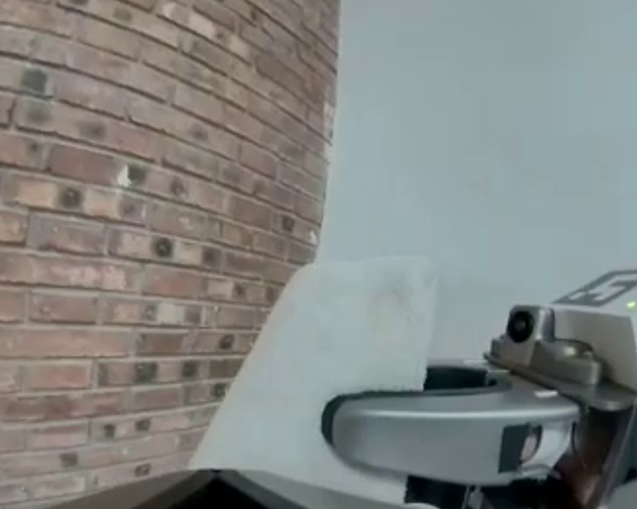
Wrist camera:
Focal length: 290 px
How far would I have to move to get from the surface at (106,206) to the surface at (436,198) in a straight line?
About 67 cm.

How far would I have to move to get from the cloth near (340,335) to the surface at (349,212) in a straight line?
About 72 cm.

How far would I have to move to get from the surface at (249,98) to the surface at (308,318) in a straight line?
About 65 cm.

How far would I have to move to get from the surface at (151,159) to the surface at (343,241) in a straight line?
About 51 cm.

